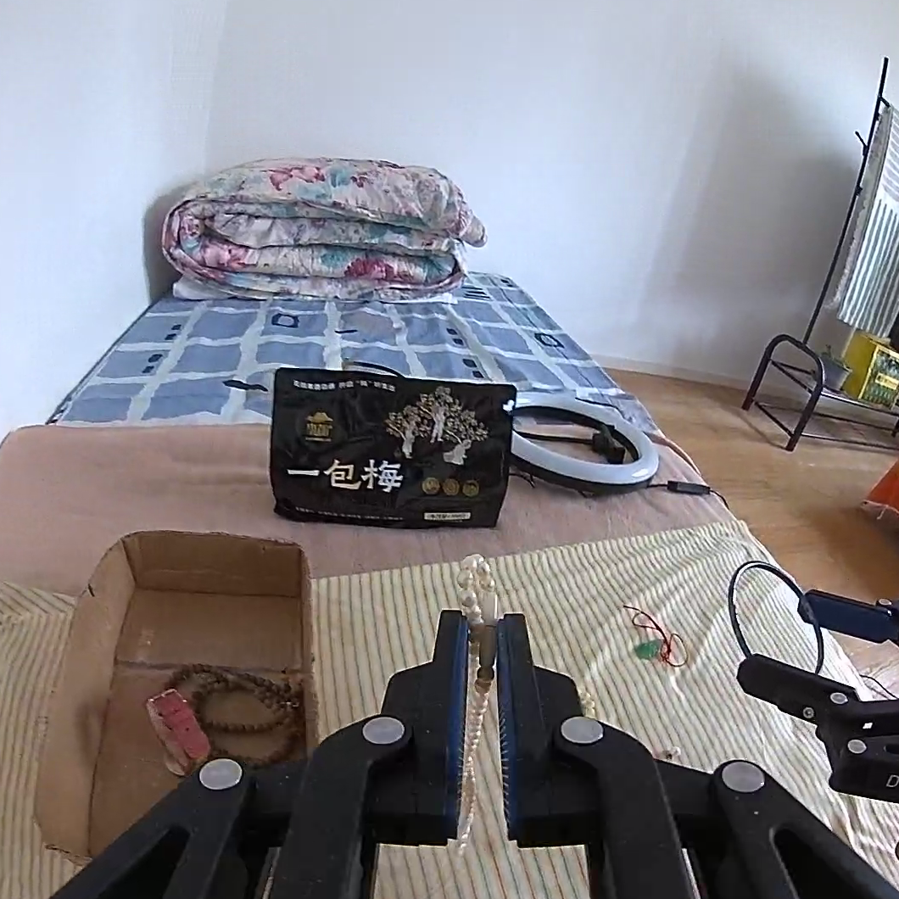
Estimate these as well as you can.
| length (the black snack bag) (inches) | 9.1 |
| breadth of the black snack bag (inches) | 5.8 |
| est. distance the cardboard box at (167, 601) to the black snack bag at (370, 448) (inches) | 9.3 |
